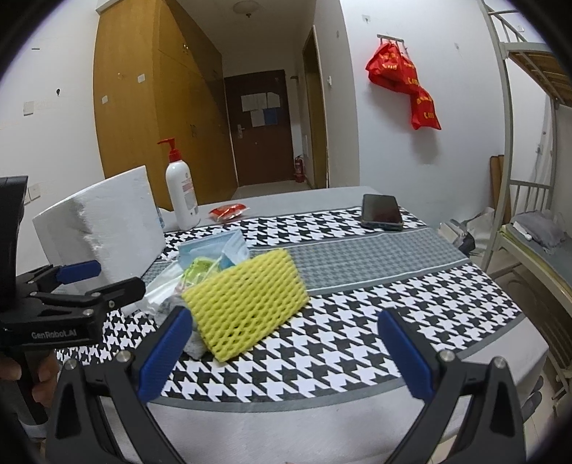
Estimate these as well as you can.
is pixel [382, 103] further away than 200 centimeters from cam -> no
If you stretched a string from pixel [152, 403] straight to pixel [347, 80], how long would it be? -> 162.3 centimeters
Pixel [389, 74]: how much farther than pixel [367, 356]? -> 78.3 centimeters
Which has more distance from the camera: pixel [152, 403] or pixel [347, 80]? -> pixel [347, 80]
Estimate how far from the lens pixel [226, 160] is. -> 318.6 centimeters
